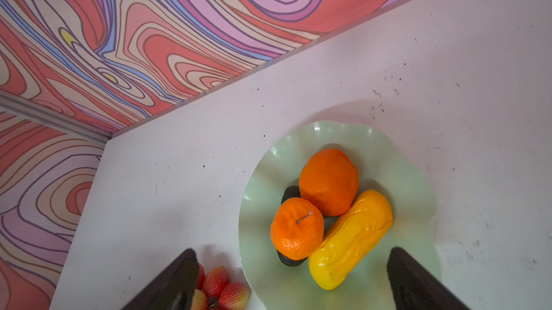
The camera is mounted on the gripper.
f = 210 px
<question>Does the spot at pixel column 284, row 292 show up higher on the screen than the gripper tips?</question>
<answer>No.</answer>
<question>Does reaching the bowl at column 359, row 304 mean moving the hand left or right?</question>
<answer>Right.</answer>
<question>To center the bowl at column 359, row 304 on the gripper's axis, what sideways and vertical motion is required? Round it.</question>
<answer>0.07 m right, then 0.15 m down.</answer>
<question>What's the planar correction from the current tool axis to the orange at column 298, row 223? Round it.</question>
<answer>0.01 m right, then 0.08 m down.</answer>
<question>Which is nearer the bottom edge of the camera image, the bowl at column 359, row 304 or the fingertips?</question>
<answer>The bowl at column 359, row 304.</answer>
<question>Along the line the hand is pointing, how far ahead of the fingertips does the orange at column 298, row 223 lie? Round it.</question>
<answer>Around 0.10 m.</answer>
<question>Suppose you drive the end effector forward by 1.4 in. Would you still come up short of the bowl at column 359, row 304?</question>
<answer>Yes.</answer>
